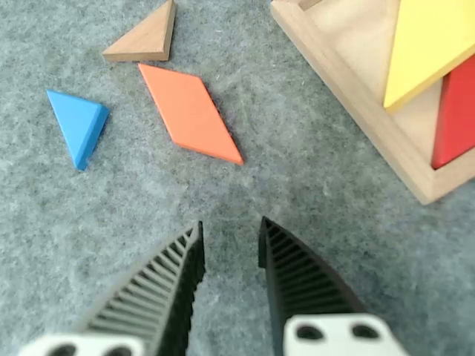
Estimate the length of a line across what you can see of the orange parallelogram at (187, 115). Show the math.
Physical span ≈ 2.7 cm
Opposite edges: (166, 126), (213, 102)
Span in the image = √((213 - 166)² + (126 - 102)²) = 53 px
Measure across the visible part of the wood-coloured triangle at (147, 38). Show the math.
Physical span ≈ 2.6 cm
Opposite edges: (136, 25), (165, 61)
Span in the image = √((165 - 136)² + (61 - 25)²) = 46 px
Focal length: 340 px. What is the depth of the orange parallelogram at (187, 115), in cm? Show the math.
Distance = focal length · physical span / span in the image = 340 · 2.7 / 53 = 17.3 cm
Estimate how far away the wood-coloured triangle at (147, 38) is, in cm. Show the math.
Distance = focal length · physical span / span in the image = 340 · 2.6 / 46 = 19.2 cm
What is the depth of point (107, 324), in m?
0.082
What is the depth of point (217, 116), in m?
0.168
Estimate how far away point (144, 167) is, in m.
0.172
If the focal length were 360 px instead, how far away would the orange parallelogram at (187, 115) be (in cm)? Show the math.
Distance = focal length · physical span / span in the image = 360 · 2.7 / 53 = 18.3 cm
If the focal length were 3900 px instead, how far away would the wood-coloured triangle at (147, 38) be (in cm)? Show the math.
Distance = focal length · physical span / span in the image = 3900 · 2.6 / 46 = 220.4 cm
